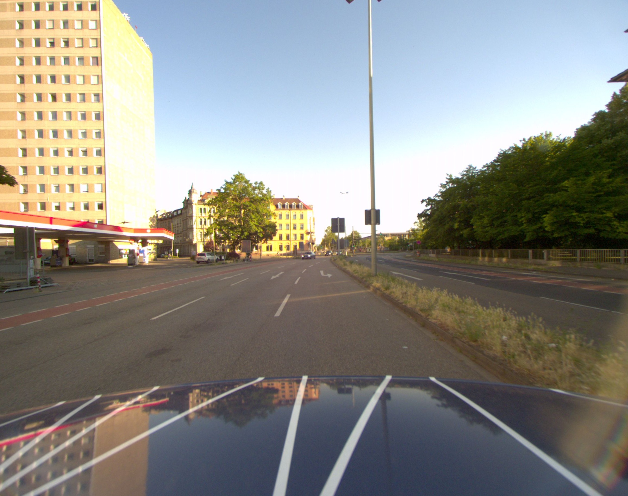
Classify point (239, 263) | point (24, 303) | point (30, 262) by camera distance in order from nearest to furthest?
point (24, 303)
point (30, 262)
point (239, 263)

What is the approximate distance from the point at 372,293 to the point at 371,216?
4.39 meters

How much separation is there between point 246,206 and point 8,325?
42.9 meters

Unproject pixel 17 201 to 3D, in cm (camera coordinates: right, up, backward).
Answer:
(-4521, 710, -3611)

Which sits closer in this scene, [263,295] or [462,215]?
[263,295]

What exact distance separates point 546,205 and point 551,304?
20.1 meters

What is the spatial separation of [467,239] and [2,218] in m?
40.1

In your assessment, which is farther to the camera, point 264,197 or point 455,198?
point 264,197

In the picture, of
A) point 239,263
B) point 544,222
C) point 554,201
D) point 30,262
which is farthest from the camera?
point 239,263

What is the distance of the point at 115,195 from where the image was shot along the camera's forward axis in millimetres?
38318

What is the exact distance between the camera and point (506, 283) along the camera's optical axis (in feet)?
37.5

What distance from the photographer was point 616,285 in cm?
1090

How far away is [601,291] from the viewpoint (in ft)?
30.8

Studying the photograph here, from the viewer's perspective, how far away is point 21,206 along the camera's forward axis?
36.2 meters

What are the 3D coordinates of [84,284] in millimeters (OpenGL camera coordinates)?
(-13805, -2183, -14280)

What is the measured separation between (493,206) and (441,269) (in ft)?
32.2

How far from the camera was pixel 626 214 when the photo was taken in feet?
64.1

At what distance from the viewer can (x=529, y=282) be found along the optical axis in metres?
11.8

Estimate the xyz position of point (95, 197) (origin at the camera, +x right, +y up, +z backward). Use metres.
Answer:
(-33.71, 7.78, -36.88)

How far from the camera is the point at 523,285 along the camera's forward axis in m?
10.9

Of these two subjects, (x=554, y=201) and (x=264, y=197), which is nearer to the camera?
(x=554, y=201)

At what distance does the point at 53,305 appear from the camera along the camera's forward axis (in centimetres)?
873

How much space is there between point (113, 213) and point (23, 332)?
1626 inches
